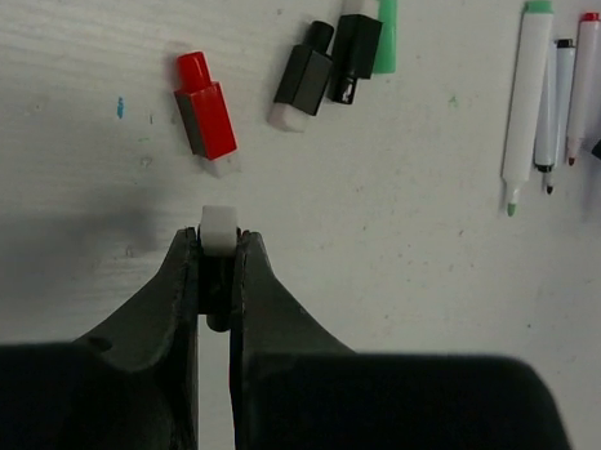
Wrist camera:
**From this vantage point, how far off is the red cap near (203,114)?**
16 cm.

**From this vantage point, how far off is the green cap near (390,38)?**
20 cm.

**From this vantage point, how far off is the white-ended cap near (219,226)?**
13 cm.

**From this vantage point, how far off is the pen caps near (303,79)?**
18 cm.

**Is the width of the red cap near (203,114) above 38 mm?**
No.

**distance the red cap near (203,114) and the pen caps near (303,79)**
4 cm.

